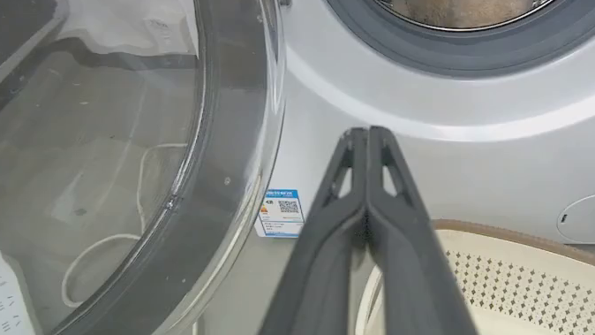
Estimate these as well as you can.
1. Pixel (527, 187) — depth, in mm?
525
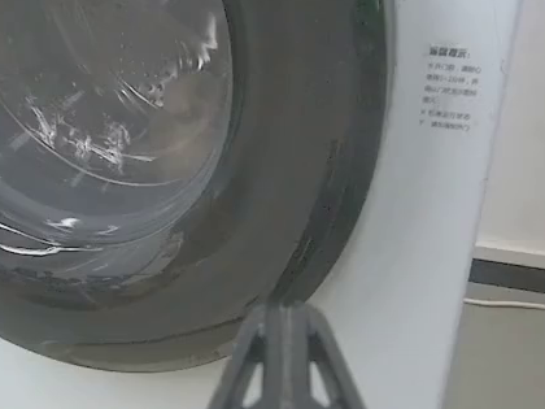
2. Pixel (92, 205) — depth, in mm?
530
